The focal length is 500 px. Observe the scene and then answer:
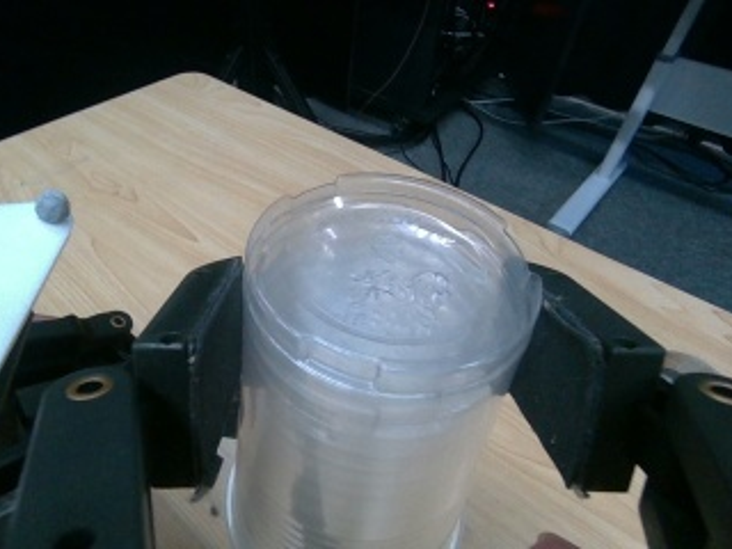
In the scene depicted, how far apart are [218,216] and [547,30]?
155.4cm

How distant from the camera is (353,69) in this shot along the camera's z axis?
1432 mm

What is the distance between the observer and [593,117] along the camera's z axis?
1.879m

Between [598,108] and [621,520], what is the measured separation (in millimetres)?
1986

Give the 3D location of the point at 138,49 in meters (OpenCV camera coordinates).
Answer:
(-0.567, -0.562, 1.183)

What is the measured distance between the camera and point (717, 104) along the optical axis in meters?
1.341

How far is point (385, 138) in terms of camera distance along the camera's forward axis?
1.655 meters

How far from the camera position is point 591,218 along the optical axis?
1477mm

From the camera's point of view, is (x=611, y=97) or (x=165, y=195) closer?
(x=165, y=195)

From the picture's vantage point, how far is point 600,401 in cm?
7.6

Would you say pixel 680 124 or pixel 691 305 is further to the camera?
pixel 680 124

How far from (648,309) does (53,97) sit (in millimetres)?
1222

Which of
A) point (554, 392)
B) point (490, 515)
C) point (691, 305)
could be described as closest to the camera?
point (554, 392)

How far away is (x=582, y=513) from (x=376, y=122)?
1.553 metres

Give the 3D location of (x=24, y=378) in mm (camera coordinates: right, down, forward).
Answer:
(-95, 29, 129)

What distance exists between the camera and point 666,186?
5.398 feet

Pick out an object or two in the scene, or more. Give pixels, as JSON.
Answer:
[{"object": "topmost cup", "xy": [387, 332]}]

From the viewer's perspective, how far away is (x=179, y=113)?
487 mm
